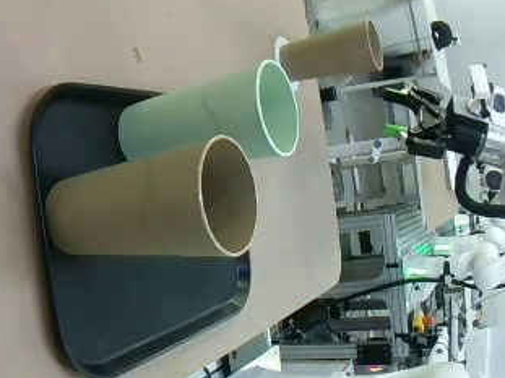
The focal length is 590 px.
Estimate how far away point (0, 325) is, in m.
0.430
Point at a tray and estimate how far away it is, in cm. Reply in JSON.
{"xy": [120, 309], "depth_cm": 54.8}
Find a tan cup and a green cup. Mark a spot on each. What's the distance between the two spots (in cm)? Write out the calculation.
Tan cup: at (182, 200), depth ≈ 38.7 cm
Green cup: at (247, 106), depth ≈ 47.7 cm
Offset across the image ≈ 9.6 cm
Depth offset = 47.7 - 38.7 = 9.0 cm
Distance = √(offset across the image² + depth offset²) = √(9.6² + 9.0²) = 13.2 cm
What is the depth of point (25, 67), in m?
0.475
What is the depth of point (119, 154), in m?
0.567
